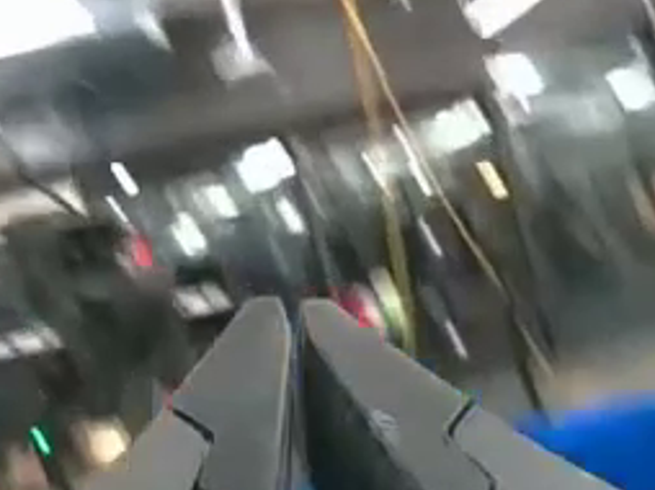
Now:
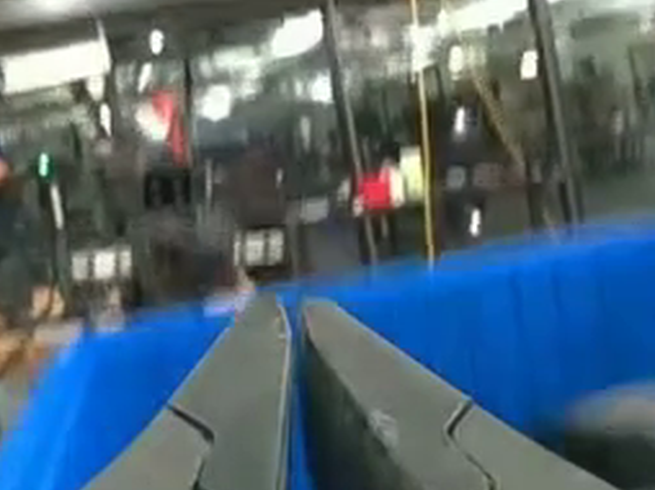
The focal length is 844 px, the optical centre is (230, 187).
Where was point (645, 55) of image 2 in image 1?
[607, 174]
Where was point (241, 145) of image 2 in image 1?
[220, 281]
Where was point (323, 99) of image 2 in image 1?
[297, 231]
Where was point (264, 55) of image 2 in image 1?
[237, 193]
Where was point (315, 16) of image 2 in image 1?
[284, 153]
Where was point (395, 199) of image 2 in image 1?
[377, 331]
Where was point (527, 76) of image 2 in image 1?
[497, 199]
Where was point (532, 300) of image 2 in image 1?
hidden
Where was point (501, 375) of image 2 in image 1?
out of view
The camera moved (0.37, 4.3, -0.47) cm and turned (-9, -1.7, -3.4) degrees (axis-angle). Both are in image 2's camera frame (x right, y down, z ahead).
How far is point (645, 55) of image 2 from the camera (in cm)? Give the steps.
Same point in image 1: (607, 174)
Lens distortion: small
Corrected for the turn = (607, 174) rotated by (9, 1.7, 3.4) degrees = (647, 63)
Parallax in y = 63 - 55 = 8 px, too small to triangulate
Depth by eye ~ 528.3 cm
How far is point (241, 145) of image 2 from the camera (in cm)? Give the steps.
Same point in image 1: (220, 281)
Lens distortion: small
Corrected for the turn = (220, 281) rotated by (9, 1.7, 3.4) degrees = (243, 148)
Parallax in y = 148 - 145 = 3 px, too small to triangulate
Depth by eye ~ 537.2 cm
